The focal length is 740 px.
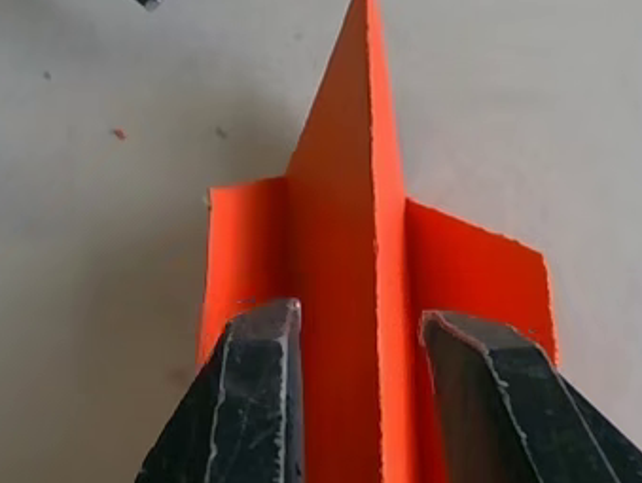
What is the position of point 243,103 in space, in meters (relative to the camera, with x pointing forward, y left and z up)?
(0.196, 0.021, 0.037)

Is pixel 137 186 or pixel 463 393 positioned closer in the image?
pixel 463 393

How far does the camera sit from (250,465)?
2.55 inches

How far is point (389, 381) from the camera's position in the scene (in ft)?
0.366

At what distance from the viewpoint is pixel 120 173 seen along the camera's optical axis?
0.583 ft

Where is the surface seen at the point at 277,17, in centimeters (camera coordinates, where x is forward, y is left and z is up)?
(21.6, 1.3, 6.5)

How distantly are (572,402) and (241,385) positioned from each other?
0.033 m

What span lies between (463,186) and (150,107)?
0.082 m

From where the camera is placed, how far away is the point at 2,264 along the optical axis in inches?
6.23

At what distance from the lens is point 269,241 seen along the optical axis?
15.3 centimetres

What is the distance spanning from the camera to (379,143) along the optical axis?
141 mm

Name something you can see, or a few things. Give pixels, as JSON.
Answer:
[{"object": "upright pointed fin", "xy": [351, 196]}]

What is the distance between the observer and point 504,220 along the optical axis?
6.97 inches

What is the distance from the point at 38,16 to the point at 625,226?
165mm

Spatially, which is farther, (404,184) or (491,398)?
(404,184)

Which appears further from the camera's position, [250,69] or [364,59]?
[250,69]

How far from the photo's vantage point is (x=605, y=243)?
0.176 meters

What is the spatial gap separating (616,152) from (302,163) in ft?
0.292
